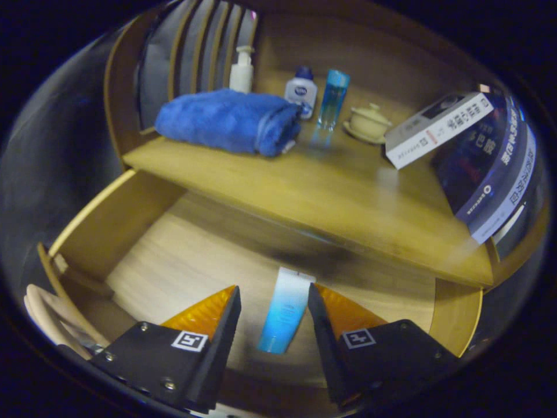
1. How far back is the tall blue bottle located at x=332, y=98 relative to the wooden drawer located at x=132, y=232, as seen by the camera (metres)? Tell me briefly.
0.061 m farther.
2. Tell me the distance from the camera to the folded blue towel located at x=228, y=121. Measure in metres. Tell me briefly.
Close to 0.162 m.
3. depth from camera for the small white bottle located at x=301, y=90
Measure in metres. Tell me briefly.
Maybe 0.277 m.
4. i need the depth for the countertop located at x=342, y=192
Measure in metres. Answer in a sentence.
It's about 0.171 m away.
